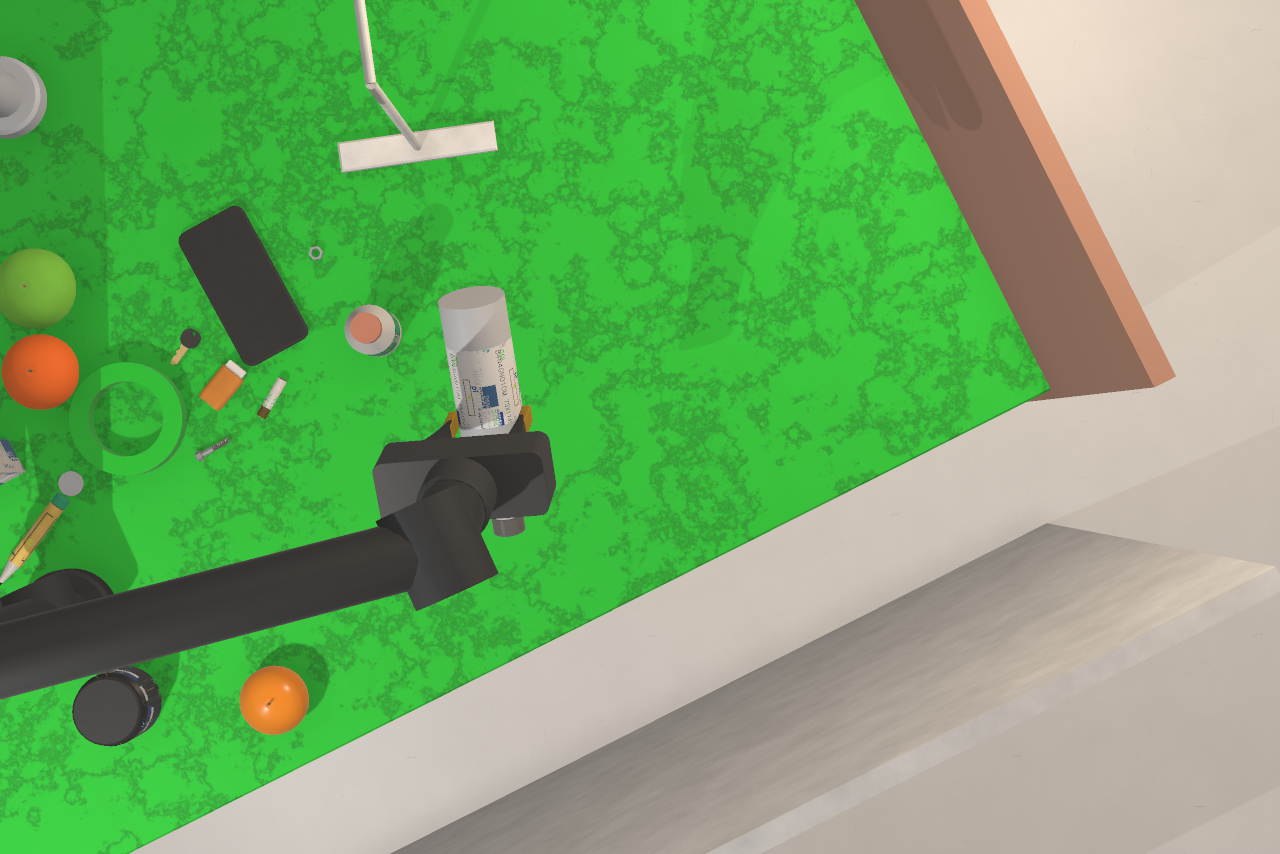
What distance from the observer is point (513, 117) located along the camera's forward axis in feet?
7.83

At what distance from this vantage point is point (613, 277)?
7.825 feet

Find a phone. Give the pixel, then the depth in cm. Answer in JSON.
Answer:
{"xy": [243, 285], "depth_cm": 237.7}

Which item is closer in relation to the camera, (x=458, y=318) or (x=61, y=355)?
(x=458, y=318)

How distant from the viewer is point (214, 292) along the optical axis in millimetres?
2377

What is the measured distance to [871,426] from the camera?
7.821 feet

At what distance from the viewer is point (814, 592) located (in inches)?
117.60

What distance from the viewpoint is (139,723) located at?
7.530 ft

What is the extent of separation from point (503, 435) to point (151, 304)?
1.800ft

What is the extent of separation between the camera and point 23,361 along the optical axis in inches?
91.18

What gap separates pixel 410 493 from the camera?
6.554ft

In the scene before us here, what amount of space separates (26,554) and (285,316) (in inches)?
13.99

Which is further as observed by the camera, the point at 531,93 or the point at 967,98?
the point at 531,93

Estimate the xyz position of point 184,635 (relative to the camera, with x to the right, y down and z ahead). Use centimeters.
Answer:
(-35.2, 16.1, 180.7)

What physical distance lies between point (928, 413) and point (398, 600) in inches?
22.52

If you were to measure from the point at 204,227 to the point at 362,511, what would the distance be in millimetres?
330

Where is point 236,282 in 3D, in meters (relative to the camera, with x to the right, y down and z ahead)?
(-0.410, -0.147, 2.377)

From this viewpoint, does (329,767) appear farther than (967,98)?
Yes
